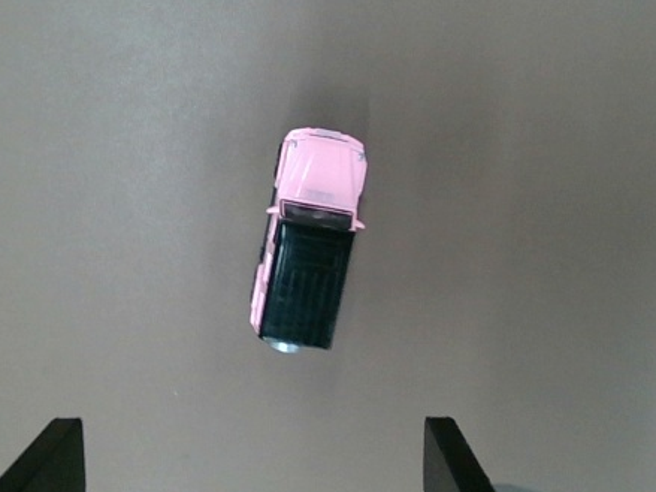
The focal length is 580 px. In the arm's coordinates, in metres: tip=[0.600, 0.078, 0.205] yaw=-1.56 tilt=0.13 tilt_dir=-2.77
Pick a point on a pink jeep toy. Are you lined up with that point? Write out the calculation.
Pink jeep toy: at (322, 165)
Going straight down, the gripper lands at: (259, 240)
Error right in the image ~ 0.038 m
Error up in the image ~ 0.050 m
Image right, in the arm's axes = (cos(yaw), sin(yaw)) = (cos(-1.56), sin(-1.56)) = (0.011, -1.000)
Image up, in the arm's axes = (-sin(yaw), cos(yaw)) = (1.000, 0.011)
Move = error right * image right + error up * image up = 0.038 * (0.011, -1.000) + 0.050 * (1.000, 0.011) = (0.050, -0.037) m
New position = tip + move = (0.600, 0.078) + (0.050, -0.037) = (0.650, 0.041) m
Length of the move = sqrt(0.050**2 + (-0.037)**2) = 0.062 m
Lined up (within 0.02 m)? 0.062 >= 0.02, so no
